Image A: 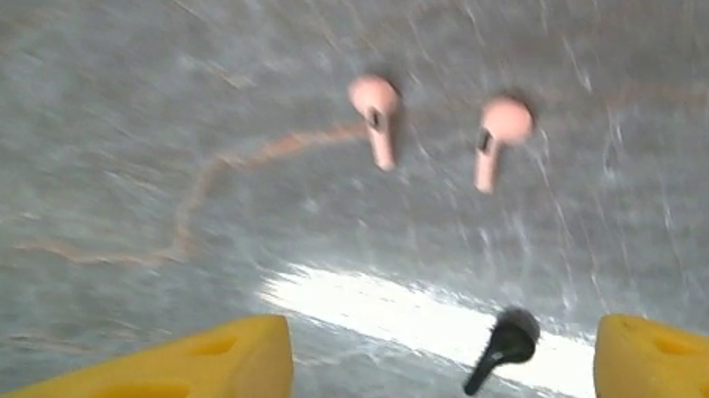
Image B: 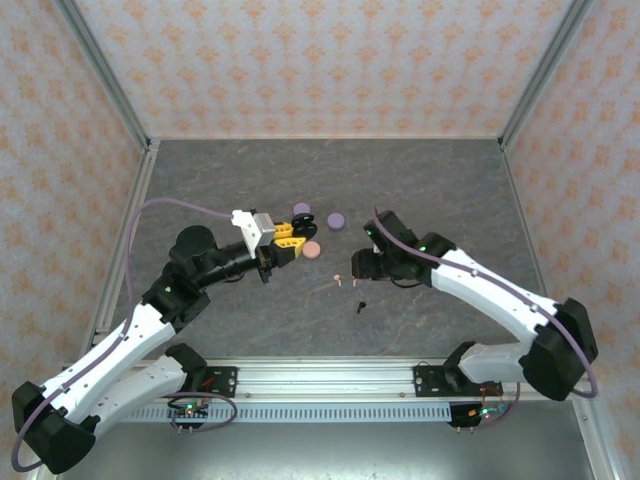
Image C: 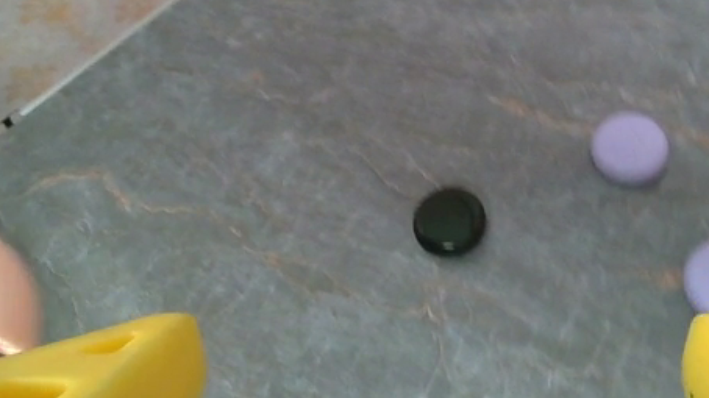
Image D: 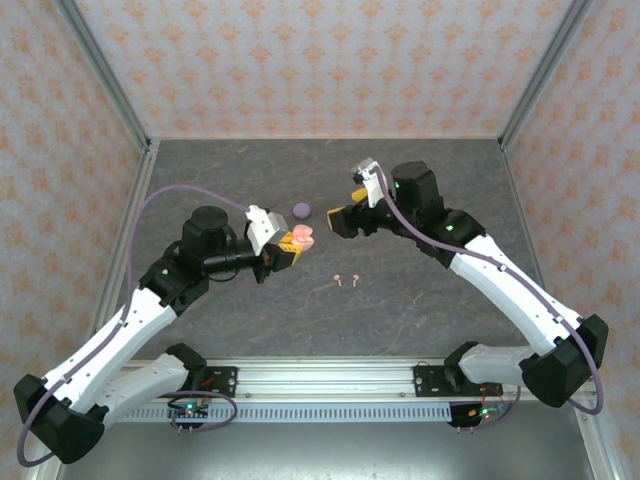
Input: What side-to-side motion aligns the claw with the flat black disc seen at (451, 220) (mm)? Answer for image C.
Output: 7 mm to the right
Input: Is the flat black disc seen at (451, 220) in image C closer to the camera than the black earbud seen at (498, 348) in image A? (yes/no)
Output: No
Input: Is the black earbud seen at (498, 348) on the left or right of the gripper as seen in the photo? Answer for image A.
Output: Right
